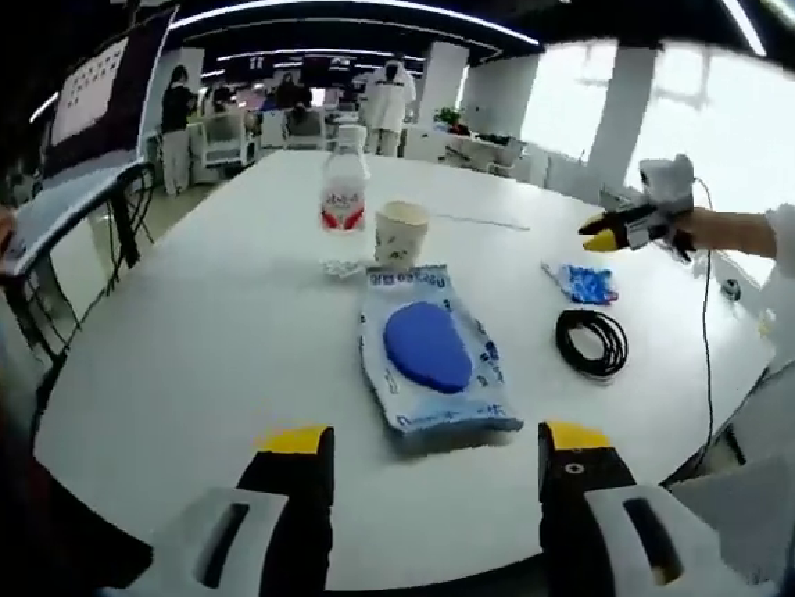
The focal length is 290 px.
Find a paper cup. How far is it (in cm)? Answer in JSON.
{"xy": [401, 221], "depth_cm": 30.8}
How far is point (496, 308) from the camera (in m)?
0.36
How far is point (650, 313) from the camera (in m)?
0.47
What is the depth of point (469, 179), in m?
0.94
